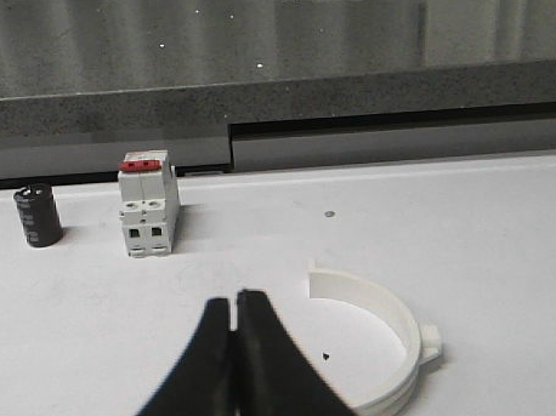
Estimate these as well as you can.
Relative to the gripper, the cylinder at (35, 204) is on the left.
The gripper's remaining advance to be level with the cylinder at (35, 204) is 349 mm.
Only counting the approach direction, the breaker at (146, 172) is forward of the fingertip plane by 335 mm.
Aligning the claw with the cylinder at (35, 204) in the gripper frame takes 164 mm to the left and 120 mm down.
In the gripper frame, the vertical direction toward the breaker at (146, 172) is down.
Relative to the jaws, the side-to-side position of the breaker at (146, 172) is 71 mm to the left.
